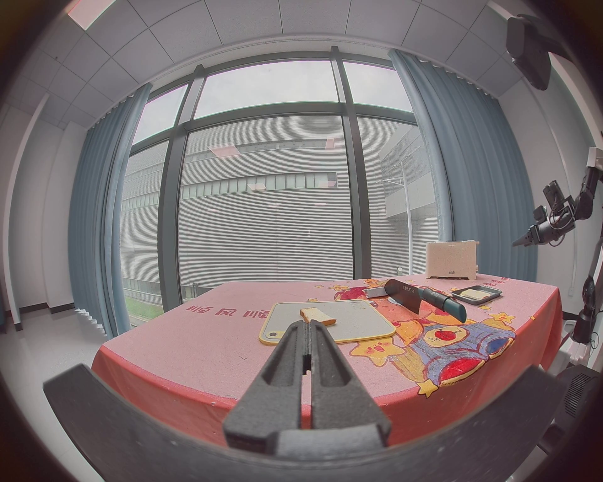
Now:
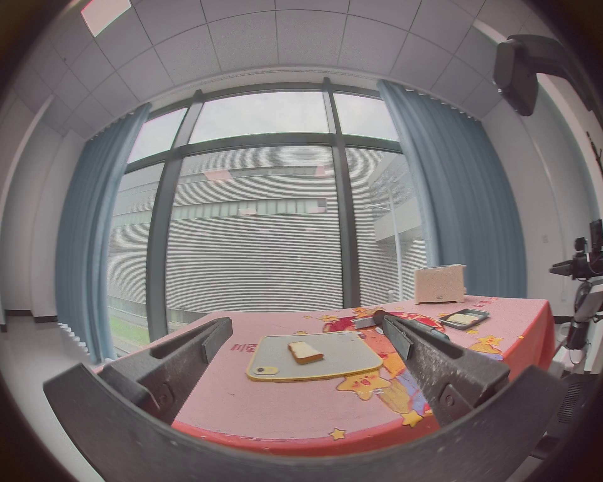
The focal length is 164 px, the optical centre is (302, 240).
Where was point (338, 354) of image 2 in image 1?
[350, 320]
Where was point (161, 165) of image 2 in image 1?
[166, 143]
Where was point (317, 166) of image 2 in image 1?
[327, 139]
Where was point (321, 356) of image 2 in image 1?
[334, 321]
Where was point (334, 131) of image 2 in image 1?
[344, 100]
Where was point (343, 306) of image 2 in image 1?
[354, 278]
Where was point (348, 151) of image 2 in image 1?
[359, 121]
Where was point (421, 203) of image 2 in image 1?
[434, 178]
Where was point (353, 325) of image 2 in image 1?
[365, 295]
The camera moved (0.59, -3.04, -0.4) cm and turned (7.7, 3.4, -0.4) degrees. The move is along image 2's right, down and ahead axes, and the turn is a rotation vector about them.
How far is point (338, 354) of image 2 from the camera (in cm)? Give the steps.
In image 1: (350, 320)
Lens distortion: too large to triangulate
Estimated depth ≈ 30.4 cm
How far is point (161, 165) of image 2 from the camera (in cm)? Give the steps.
In image 1: (166, 143)
Lens distortion: too large to triangulate
Estimated depth ≈ 120.5 cm
